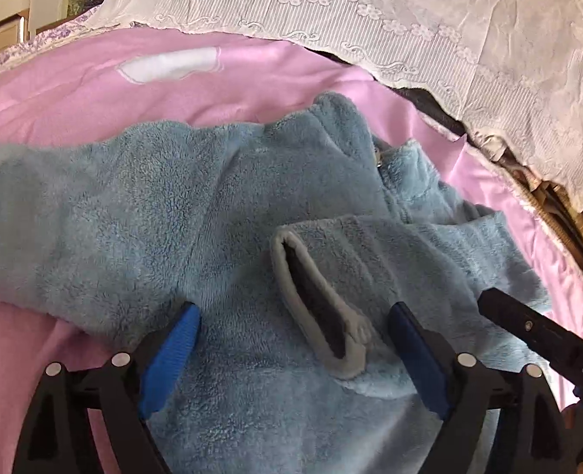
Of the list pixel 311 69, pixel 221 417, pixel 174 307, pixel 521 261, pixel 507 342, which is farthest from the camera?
pixel 311 69

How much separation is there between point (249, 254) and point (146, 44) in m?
0.457

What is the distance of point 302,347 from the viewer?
0.097m

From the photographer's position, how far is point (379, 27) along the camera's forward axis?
40.3cm

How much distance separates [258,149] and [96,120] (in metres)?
0.155

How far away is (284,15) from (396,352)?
0.612 m

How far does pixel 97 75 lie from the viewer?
0.637 feet

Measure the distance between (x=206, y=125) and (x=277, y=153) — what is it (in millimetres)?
74

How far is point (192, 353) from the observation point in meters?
0.092

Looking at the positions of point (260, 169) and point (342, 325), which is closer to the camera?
point (342, 325)

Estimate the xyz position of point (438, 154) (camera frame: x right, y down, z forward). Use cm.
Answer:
(21.8, -12.1, 33.6)

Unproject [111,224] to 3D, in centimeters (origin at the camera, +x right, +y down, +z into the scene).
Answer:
(-8.5, -0.6, 10.5)

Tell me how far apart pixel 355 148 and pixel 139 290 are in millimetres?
183

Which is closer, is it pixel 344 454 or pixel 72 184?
pixel 344 454

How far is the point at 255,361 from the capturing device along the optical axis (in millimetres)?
90

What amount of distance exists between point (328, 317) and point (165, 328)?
0.200 ft

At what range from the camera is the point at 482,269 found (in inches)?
7.31

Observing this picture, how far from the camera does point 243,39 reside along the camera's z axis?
40.5cm

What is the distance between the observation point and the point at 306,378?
9.1cm

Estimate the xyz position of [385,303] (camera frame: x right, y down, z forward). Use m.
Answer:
(0.043, 0.030, 0.113)

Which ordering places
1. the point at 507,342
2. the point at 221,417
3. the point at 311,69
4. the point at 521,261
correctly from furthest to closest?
the point at 311,69
the point at 521,261
the point at 507,342
the point at 221,417

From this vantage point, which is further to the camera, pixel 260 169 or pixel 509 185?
pixel 509 185

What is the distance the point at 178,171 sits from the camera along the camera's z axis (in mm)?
132
